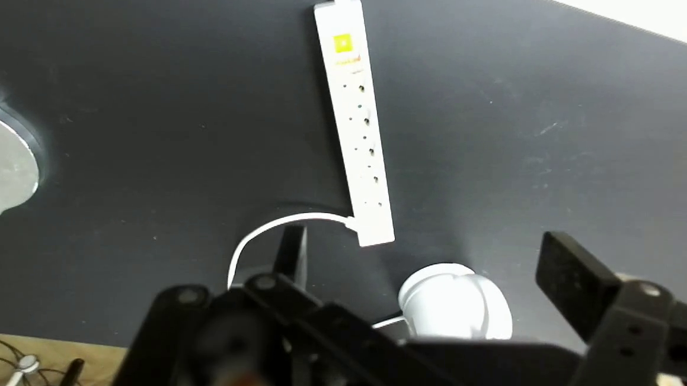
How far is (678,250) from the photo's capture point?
72.6cm

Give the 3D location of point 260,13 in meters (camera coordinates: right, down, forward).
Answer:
(-0.092, -0.200, 0.485)

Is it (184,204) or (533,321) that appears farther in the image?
(533,321)

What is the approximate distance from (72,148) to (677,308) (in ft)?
2.044

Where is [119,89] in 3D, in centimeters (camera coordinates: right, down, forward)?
(-26.7, -12.4, 51.8)

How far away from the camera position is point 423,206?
2.100 feet

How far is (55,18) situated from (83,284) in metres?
0.398

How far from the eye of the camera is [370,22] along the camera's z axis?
49.8 cm

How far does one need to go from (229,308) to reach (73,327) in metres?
0.765

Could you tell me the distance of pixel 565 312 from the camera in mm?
142

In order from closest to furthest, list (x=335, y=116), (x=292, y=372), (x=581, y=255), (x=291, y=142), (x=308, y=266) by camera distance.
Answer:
(x=292, y=372) → (x=581, y=255) → (x=335, y=116) → (x=291, y=142) → (x=308, y=266)

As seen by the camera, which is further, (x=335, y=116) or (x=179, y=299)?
(x=335, y=116)

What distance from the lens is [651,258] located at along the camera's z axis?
73.2 centimetres

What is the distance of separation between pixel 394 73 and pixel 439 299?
34.0 cm

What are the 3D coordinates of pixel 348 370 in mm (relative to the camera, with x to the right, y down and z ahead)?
(1, 33, 80)

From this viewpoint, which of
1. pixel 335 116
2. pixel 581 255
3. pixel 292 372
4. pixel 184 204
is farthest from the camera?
pixel 184 204

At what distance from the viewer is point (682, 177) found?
64.7 cm

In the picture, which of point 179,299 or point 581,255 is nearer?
point 179,299

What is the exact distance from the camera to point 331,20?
0.462 meters

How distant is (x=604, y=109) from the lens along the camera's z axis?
578 millimetres

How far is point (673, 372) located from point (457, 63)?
0.466 m

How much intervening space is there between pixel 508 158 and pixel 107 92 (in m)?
0.525

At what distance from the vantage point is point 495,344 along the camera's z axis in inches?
3.81
